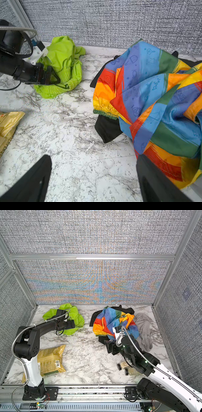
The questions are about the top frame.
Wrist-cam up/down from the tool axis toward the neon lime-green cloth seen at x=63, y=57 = up
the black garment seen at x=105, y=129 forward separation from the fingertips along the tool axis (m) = 0.202
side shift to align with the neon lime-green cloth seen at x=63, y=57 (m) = 0.117 left
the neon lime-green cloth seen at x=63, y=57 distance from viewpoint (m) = 0.443
